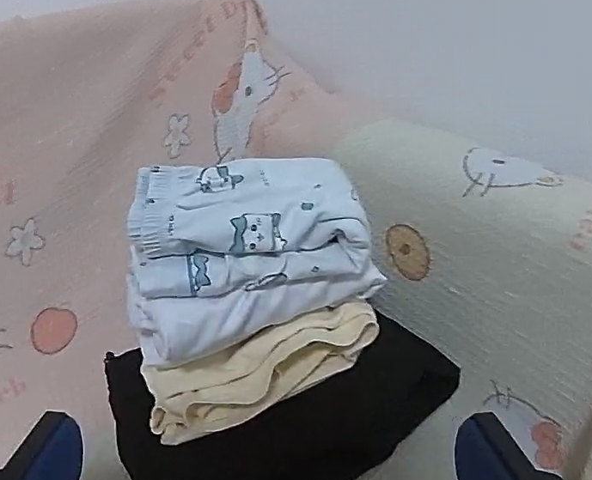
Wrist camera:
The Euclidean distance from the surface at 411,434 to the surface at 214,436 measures 7.3 inches.
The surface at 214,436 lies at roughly 14.9 inches from the camera.
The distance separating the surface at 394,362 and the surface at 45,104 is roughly 20.7 inches.
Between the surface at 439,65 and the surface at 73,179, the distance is 18.8 inches.
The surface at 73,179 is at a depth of 25.4 inches.
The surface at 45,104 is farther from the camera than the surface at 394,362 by 7.4 inches.
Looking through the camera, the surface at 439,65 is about 22.9 inches away.
